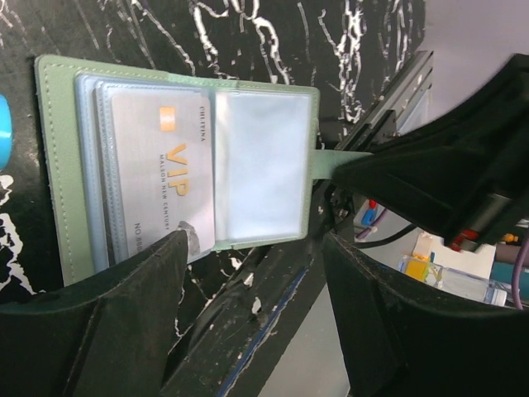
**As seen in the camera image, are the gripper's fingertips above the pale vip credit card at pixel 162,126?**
No

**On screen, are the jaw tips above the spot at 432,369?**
Yes

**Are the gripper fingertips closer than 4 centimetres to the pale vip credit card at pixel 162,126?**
No

